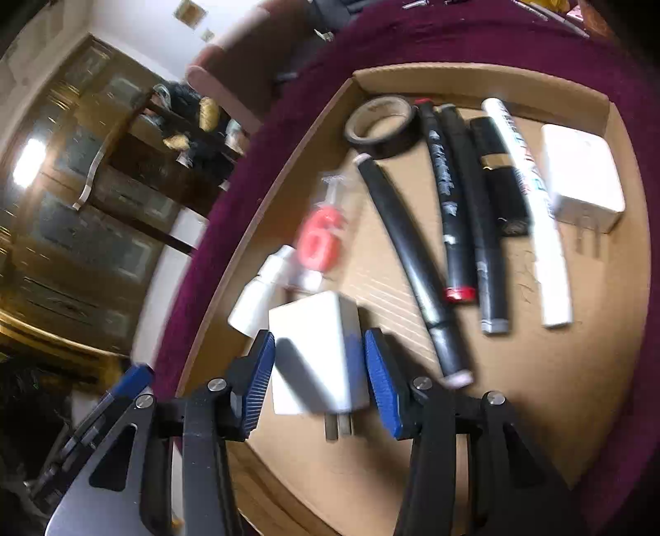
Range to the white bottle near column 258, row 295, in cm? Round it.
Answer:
Roughly 15 centimeters.
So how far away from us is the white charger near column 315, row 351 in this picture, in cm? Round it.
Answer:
Roughly 11 centimeters.
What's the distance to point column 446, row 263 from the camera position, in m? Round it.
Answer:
Roughly 0.11 meters.
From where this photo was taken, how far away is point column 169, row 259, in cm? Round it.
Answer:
Roughly 228 centimeters.
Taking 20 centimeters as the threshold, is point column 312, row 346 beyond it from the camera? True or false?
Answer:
False.
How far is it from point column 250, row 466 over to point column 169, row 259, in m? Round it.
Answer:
Roughly 2.61 meters.
